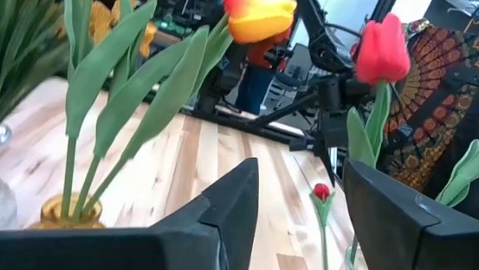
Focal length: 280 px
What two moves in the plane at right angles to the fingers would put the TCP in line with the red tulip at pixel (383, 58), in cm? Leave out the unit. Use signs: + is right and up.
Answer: [5.5, 3.4]
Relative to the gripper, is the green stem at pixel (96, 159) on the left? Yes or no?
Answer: yes
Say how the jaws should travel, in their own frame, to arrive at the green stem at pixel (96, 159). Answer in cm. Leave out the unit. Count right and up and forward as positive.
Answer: [-13.3, -3.3, 7.3]
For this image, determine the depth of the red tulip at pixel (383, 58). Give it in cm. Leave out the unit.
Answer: 17.1
